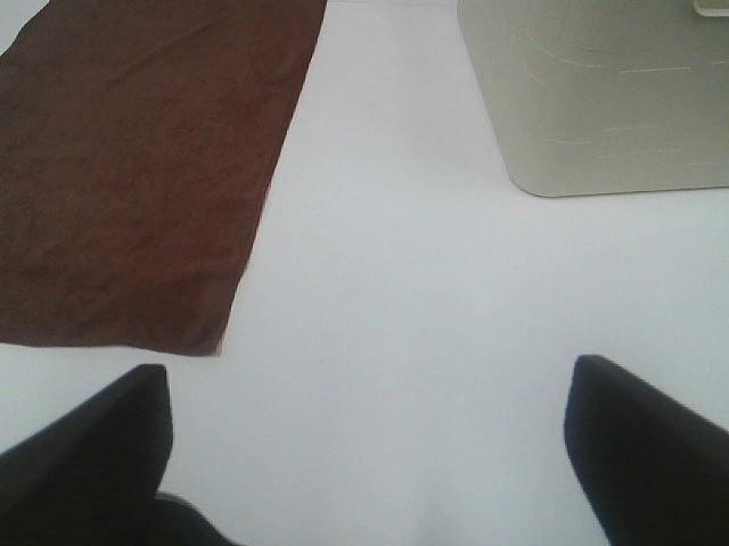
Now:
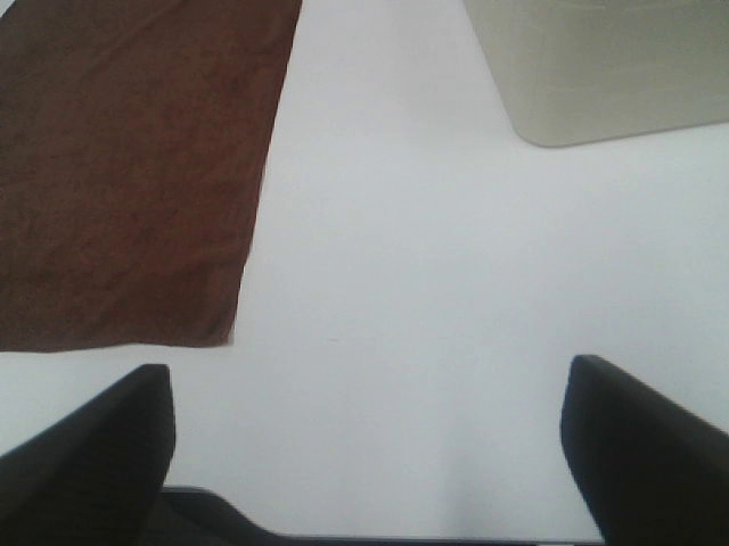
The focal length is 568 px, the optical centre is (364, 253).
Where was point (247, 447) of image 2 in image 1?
[226, 458]
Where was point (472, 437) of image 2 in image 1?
[450, 465]
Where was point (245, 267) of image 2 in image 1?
[240, 282]
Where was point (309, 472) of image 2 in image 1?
[285, 487]
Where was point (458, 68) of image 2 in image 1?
[460, 116]
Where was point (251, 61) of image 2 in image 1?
[264, 90]
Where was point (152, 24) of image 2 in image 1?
[172, 47]
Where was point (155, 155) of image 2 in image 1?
[162, 167]
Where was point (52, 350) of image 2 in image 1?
[40, 346]
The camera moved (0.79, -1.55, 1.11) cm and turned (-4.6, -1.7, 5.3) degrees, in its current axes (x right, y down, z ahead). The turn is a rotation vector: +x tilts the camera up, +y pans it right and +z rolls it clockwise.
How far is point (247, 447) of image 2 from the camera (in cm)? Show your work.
Match in image 1: (226, 458)
Lens distortion: small
Corrected for the turn = (226, 458) rotated by (4.6, 1.7, -5.3) degrees = (264, 417)
Shift in y = 417 - 447 = -30 px
Pixels from centre = 417 - 253 = 164 px
Depth = (focal length · move down - pixels from centre · move ahead) / shift = (568 · (-1.55) - 164 · 1.11) / (-30) = (-880.4 - 182.04) / (-30) = -1062.44 / (-30) = 35.4 cm
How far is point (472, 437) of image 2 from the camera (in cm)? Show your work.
Match in image 1: (450, 465)
Lens distortion: small
Corrected for the turn = (450, 465) rotated by (4.6, 1.7, -5.3) degrees = (482, 406)
Shift in y = 406 - 437 = -31 px
Pixels from centre = 406 - 253 = 153 px
Depth = (focal length · move down - pixels from centre · move ahead) / shift = (568 · (-1.55) - 153 · 1.11) / (-31) = (-880.4 - 169.83) / (-31) = -1050.23 / (-31) = 33.9 cm
